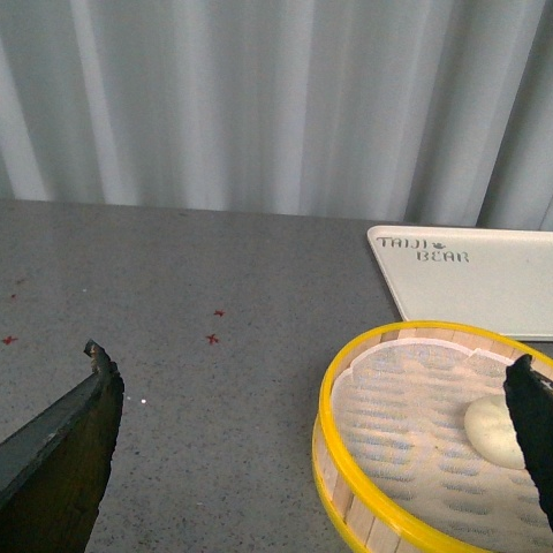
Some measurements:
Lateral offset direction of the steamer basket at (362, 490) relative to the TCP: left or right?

right

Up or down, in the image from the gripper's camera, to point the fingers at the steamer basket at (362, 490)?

down

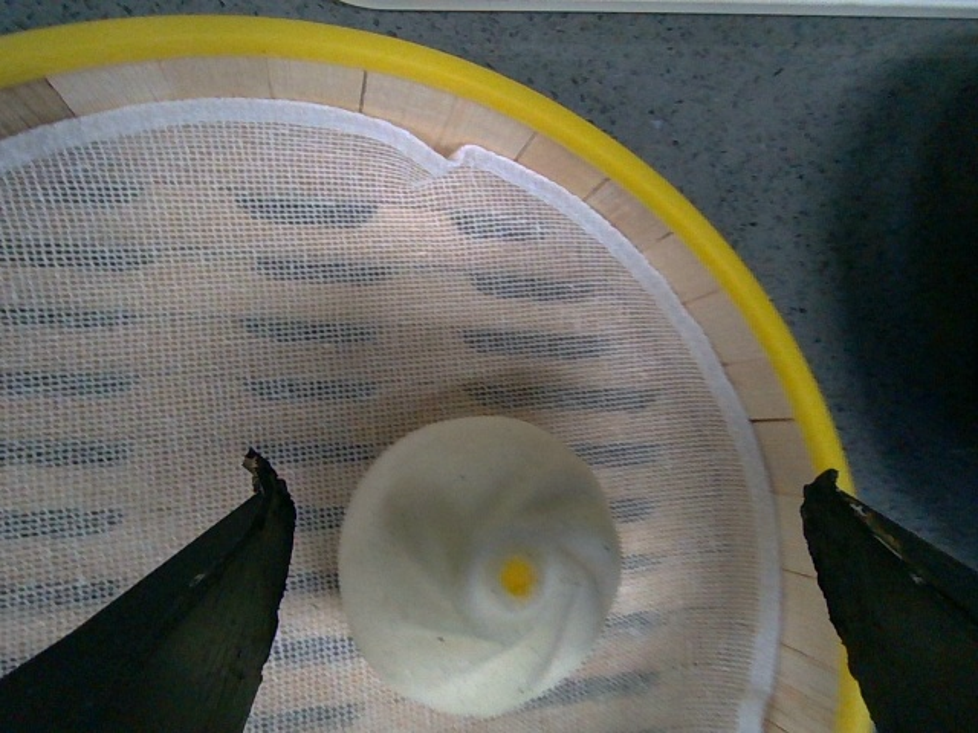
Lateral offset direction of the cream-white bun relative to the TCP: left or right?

left

